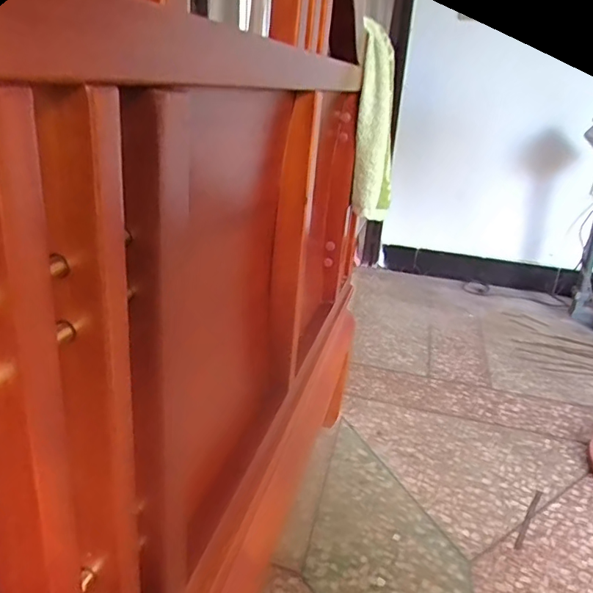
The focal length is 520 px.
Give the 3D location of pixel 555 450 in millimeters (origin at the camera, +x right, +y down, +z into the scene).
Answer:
(613, 365, 1222)

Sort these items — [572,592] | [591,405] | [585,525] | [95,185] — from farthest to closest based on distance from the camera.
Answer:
[591,405], [585,525], [572,592], [95,185]

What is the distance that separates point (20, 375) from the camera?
192 millimetres

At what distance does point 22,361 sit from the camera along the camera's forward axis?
19.0 cm

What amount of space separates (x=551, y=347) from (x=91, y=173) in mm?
1768

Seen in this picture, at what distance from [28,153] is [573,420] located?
1.468 metres

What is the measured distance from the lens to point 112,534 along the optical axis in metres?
0.290

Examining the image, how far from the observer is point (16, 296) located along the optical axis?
18.1 cm

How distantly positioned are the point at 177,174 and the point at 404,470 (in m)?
0.842

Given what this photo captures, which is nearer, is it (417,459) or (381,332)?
(417,459)

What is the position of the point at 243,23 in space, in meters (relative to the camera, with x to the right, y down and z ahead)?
(-0.051, -0.260, 0.491)

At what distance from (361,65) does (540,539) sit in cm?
90.2

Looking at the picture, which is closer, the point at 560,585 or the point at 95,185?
the point at 95,185

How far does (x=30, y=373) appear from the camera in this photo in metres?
0.195

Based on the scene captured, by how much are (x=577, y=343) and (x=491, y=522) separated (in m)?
0.978

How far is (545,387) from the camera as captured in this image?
1485 mm

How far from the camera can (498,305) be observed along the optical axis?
1.976 metres

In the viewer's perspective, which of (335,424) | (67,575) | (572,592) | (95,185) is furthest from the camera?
(335,424)

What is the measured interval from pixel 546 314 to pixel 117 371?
2.027 meters

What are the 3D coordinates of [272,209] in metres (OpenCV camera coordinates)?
(-0.027, -0.098, 0.584)

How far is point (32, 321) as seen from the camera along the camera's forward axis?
0.620 ft

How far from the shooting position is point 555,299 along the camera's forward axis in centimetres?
209.8

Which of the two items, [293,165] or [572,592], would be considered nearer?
[293,165]
